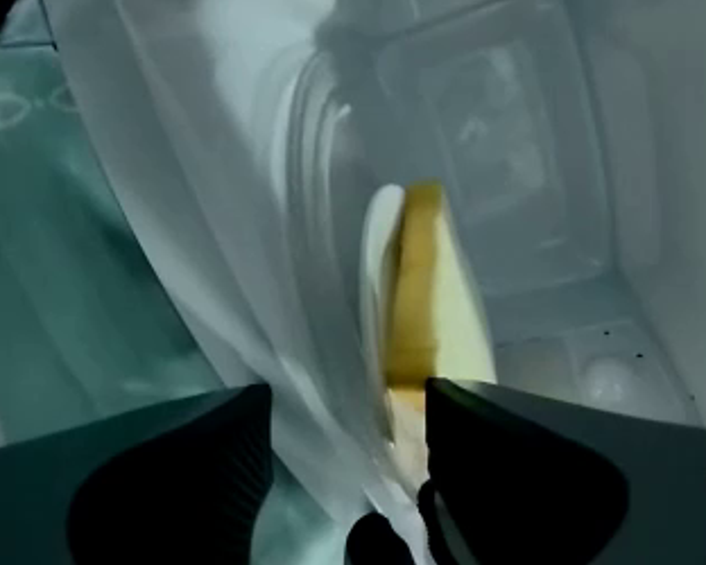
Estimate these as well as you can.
Give the 3D distance separating point [424, 322] and point [186, 120]. Measure in millimetres. The distance from point [424, 322] to point [186, 120] is 104 mm.
Which of these two is further from the camera: point [424, 322], point [283, 159]? Between point [283, 159] and point [424, 322], the one that lies farther from the camera is point [424, 322].
Tell me which of point [204, 150] and point [539, 89] sits nearer to the lens. Comparing how far point [204, 150] and point [539, 89] are from the camera, the nearer is point [204, 150].
Are the camera and point [240, 251] separated by more than 50 mm? Yes
